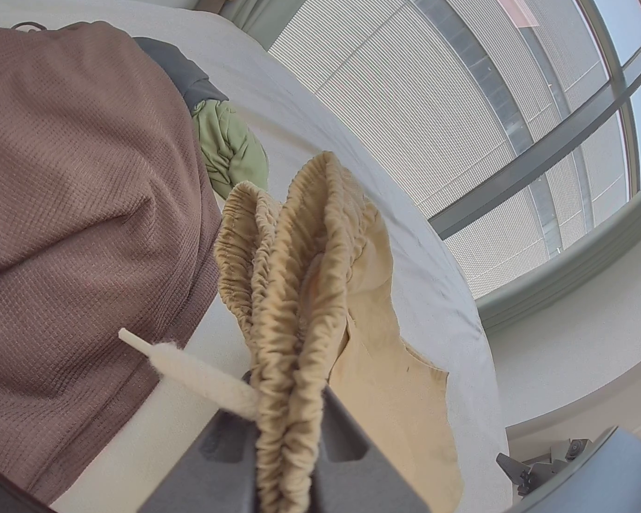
How far back from the lens is point (481, 314)?
~165.0cm

Any idea how far point (481, 314) is from point (450, 303)?
~123.1cm

how far is point (287, 36) from point (199, 112) in real life
~105.5cm

For this image, is the camera closer to point (287, 36) or not, when compared with point (410, 138)?
Yes

Find the difference in distance from the camera, point (450, 303) versus point (199, 112).
~54.8cm

How far away does point (105, 416) sit from the point where this was shot?
~7.7cm

So how far away from us is point (125, 280) in this picture?
~10.2cm

